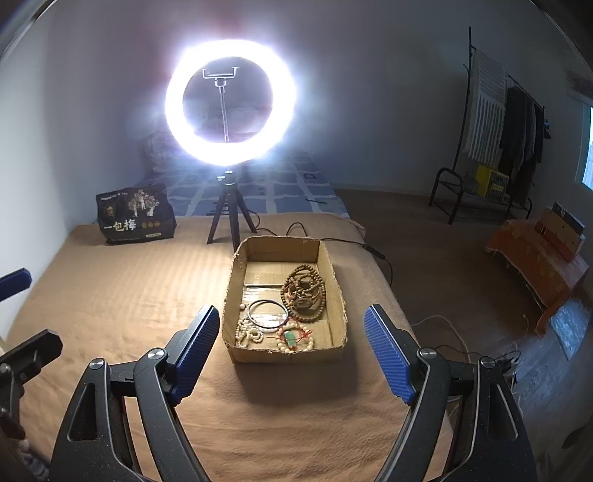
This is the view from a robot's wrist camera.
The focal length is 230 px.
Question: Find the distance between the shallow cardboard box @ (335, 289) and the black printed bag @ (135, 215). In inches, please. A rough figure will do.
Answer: Approximately 21 in.

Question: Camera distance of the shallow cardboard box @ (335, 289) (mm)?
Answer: Approximately 370 mm.

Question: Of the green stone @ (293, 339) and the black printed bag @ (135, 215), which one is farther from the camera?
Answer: The black printed bag.

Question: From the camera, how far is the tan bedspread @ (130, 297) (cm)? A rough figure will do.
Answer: Approximately 38 cm.

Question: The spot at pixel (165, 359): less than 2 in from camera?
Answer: No.

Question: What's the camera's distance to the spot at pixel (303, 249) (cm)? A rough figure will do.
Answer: Approximately 49 cm.

